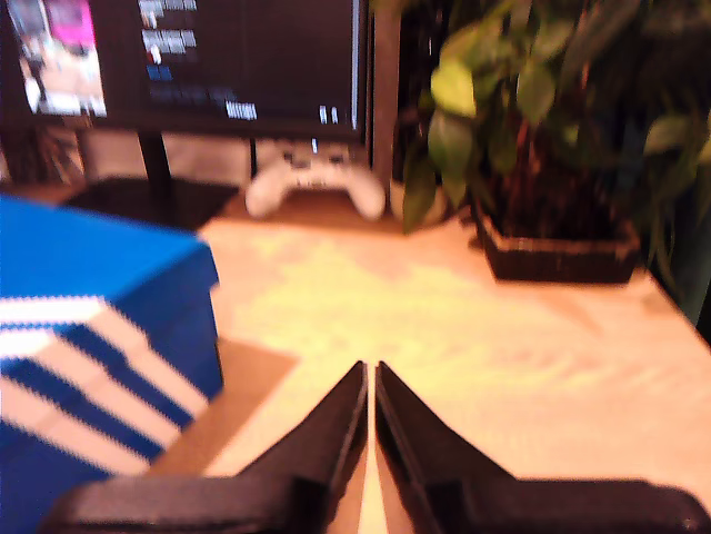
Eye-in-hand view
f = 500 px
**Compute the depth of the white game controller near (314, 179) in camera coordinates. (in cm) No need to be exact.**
58 cm from the camera.

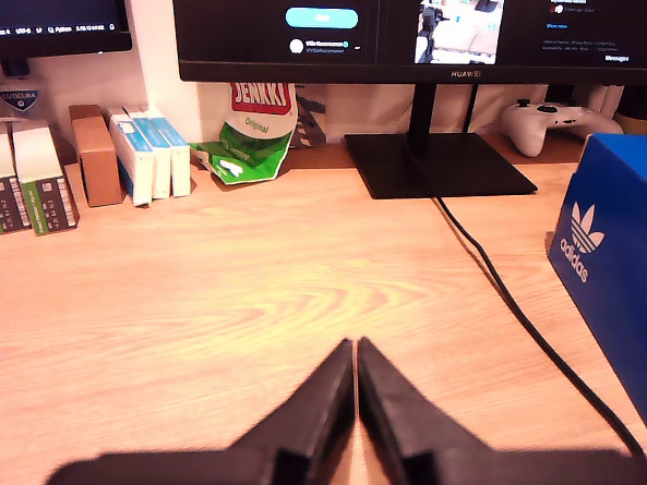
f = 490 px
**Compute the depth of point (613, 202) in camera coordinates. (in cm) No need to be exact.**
32 cm from the camera.

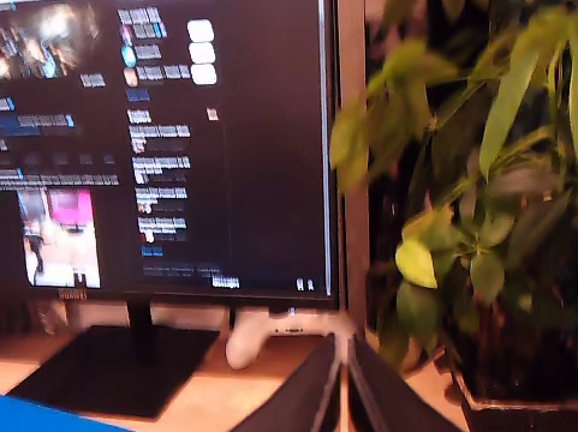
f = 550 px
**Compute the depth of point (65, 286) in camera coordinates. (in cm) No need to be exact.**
59 cm from the camera.

